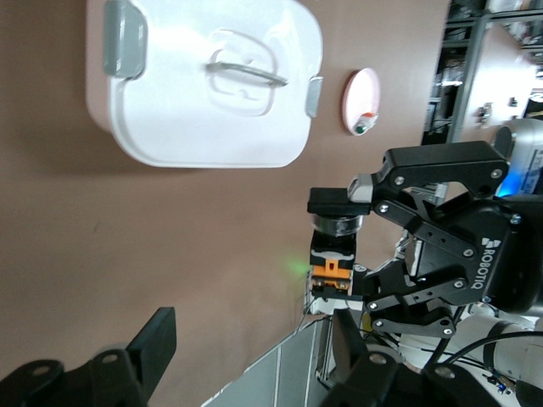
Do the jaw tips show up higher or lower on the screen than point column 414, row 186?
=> lower
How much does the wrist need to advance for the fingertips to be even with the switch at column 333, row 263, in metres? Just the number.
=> 0.042
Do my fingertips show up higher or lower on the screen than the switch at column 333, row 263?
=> lower
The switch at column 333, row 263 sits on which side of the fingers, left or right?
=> right
